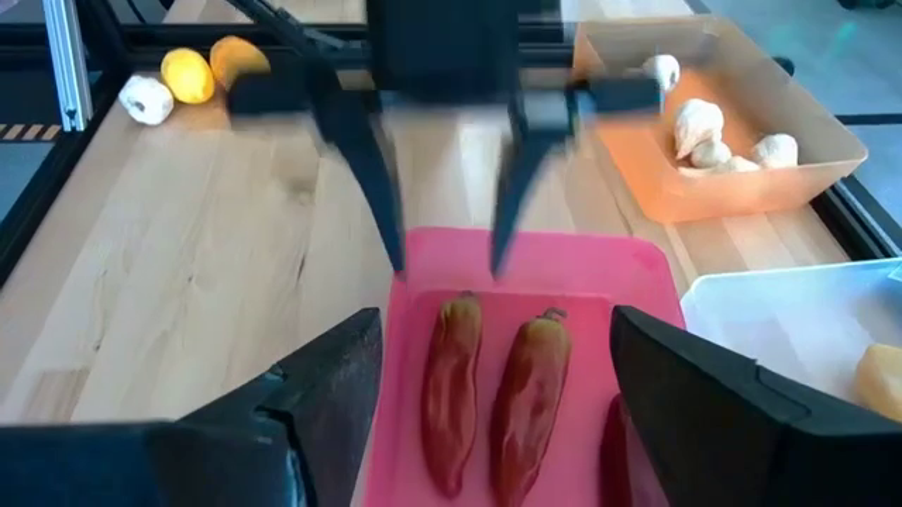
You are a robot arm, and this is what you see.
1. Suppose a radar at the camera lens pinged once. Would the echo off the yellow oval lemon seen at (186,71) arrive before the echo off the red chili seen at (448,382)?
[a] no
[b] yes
a
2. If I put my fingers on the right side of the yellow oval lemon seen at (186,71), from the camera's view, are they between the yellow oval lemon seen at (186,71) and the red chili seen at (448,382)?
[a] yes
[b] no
a
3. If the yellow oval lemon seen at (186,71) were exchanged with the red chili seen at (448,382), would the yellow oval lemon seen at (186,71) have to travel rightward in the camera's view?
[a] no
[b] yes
b
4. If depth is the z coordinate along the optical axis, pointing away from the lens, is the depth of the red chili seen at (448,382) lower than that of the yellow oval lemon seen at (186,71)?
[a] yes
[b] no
a
